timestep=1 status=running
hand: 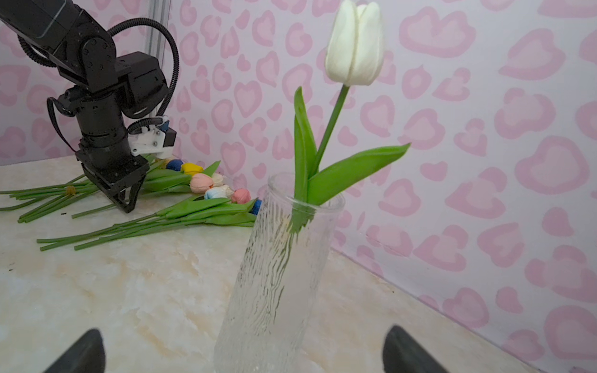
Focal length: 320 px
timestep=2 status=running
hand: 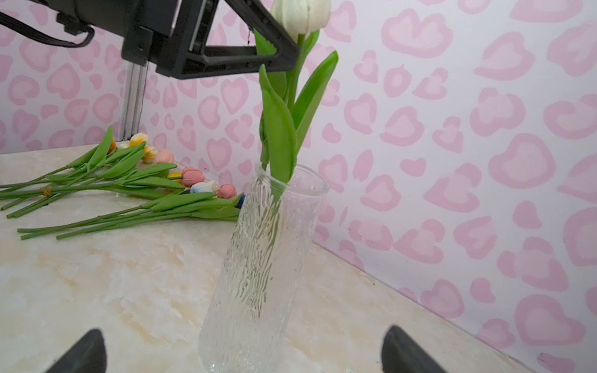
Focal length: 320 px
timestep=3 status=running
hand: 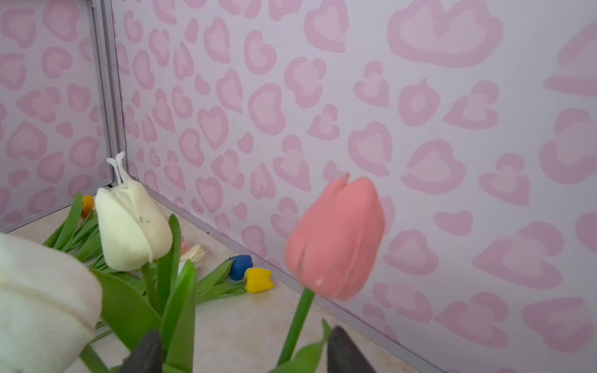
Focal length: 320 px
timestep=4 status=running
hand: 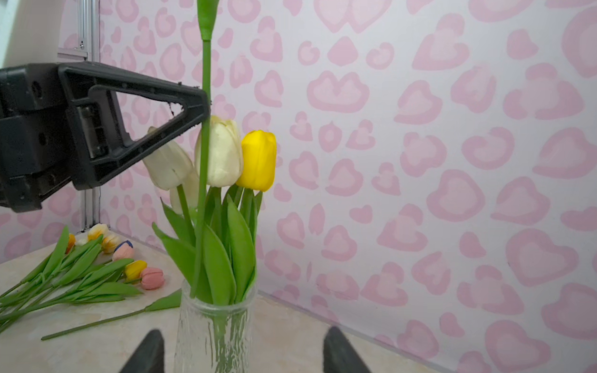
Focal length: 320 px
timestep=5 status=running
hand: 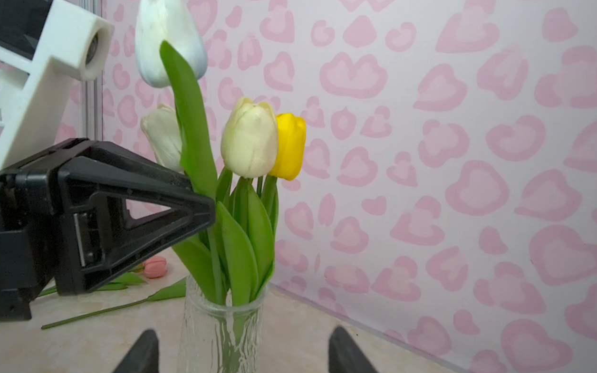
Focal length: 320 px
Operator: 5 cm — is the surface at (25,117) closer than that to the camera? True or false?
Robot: false
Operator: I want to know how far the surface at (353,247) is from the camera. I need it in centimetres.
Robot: 57.4 cm
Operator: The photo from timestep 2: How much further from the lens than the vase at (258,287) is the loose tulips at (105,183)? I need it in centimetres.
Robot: 20.6 cm
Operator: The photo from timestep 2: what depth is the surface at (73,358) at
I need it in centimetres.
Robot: 7.3 cm
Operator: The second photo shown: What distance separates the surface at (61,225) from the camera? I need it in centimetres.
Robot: 39.2 cm
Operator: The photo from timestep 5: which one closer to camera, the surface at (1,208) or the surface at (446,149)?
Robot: the surface at (1,208)
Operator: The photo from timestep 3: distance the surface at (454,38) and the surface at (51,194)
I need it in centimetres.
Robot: 75.4 cm
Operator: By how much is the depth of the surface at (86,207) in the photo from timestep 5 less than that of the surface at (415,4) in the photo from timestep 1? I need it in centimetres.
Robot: 37.4 cm
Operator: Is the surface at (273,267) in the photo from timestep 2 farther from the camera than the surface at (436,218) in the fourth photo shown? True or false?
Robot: false
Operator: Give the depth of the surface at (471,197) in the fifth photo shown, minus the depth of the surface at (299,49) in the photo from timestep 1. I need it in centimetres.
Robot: -10.2 cm
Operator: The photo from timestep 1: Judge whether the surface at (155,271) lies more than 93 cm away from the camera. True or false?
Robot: false
